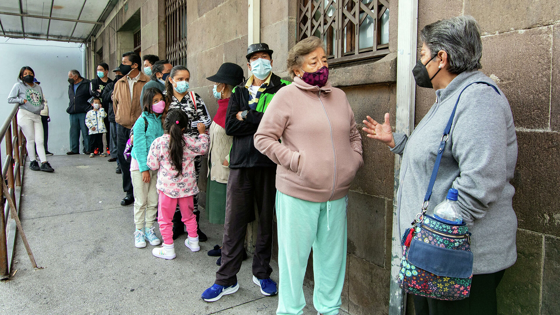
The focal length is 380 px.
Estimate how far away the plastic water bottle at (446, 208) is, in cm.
139.2
